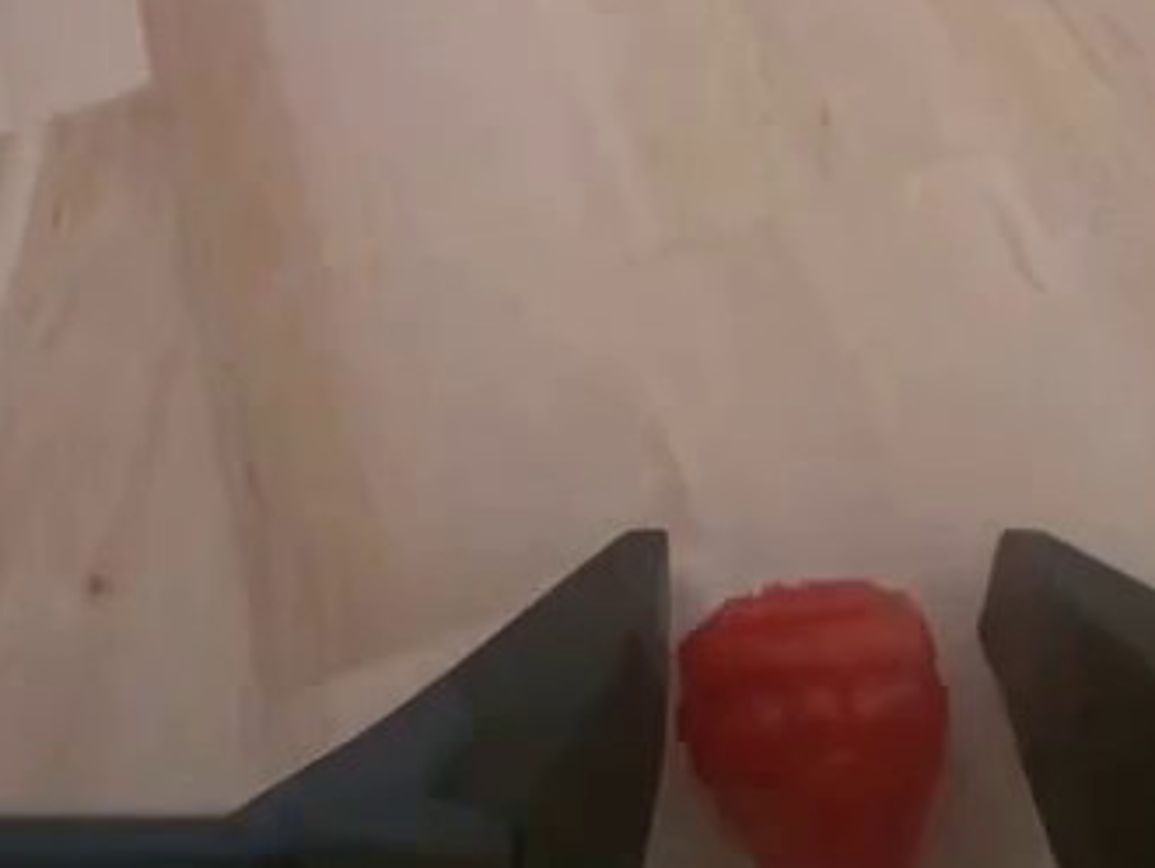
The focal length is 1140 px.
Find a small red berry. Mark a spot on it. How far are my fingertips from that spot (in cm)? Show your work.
Where the fingertips would meet: pixel (854, 565), depth ≈ 10.9 cm
Small red berry: pixel (820, 733), depth ≈ 9.2 cm
Ahead = object depth - fingertip depth = 9.2 - 10.9 = -1.7 cm
Right of the fingertips ≈ -0.4 cm
Down from the fingertips ≈ 1.1 cm
Total distance = sqrt(ahead^2 + right^2 + down^2) = sqrt((-1.7)^2 + (-0.4)^2 + 1.1^2) = 2.1 cm
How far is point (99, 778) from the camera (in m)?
0.107
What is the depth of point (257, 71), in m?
0.135
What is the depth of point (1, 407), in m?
0.121
